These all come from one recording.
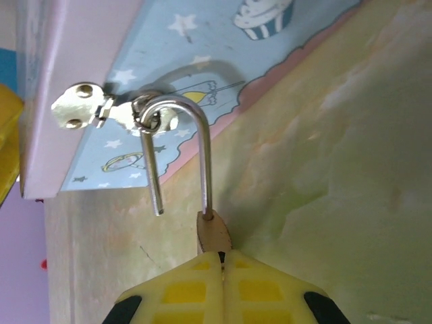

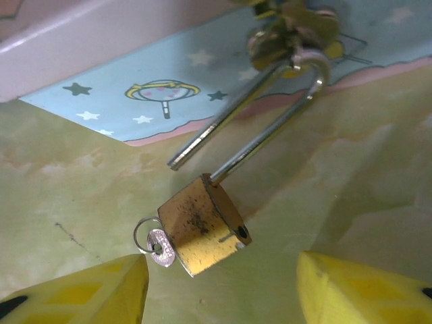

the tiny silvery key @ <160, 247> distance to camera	110 millimeters
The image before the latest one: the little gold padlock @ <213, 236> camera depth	112 millimeters
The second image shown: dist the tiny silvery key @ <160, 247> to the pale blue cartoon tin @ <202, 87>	67 millimeters
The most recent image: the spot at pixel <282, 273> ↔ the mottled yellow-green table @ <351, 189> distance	39 millimeters
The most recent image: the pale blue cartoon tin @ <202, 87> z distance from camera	85 millimeters
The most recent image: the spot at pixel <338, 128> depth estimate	100 millimeters
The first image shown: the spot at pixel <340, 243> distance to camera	82 millimeters
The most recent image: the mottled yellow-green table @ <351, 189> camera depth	94 millimeters
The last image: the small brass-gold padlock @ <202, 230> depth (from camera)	92 millimeters
